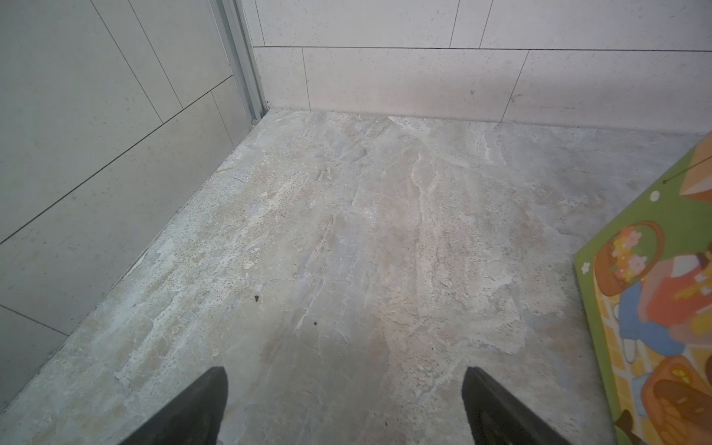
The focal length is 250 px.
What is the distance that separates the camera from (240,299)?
0.196m

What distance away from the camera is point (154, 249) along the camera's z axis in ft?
0.762

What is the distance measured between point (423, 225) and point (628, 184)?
22.4 centimetres

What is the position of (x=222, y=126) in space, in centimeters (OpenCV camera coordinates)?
(-18.1, -15.2, 36.6)

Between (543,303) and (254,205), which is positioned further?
(254,205)

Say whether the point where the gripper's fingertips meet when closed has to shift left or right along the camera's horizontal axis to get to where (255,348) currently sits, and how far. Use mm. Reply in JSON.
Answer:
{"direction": "left", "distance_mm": 61}

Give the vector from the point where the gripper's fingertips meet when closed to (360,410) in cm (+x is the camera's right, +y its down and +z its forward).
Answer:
(1.0, 4.5, 5.2)

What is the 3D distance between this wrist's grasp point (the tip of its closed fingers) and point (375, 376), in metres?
0.074

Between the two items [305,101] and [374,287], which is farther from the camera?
[305,101]

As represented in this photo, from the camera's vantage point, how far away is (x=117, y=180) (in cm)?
24.5

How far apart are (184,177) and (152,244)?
11.7 centimetres

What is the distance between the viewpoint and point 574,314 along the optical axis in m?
0.177

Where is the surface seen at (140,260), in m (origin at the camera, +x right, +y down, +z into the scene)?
(-0.185, 0.020, 0.225)

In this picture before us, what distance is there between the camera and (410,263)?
0.209 meters

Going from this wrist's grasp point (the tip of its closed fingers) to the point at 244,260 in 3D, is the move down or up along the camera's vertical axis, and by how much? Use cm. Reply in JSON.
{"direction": "up", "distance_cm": 3.1}

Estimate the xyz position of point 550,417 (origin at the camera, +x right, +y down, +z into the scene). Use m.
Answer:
(0.117, 0.096, 0.140)

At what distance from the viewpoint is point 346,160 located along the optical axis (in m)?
0.306

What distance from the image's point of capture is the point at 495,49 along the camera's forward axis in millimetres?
329

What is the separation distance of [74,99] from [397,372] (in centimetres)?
32.3

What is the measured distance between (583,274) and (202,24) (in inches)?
18.54

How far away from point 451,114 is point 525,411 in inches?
16.27

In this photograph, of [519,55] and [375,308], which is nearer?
[375,308]

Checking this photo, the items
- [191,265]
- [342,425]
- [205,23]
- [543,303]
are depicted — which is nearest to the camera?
[342,425]

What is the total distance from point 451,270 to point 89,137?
1.089 ft

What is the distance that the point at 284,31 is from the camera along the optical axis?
37.0 cm

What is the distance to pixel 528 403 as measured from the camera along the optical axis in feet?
0.473

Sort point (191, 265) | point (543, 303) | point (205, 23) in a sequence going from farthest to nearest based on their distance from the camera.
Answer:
point (205, 23)
point (191, 265)
point (543, 303)
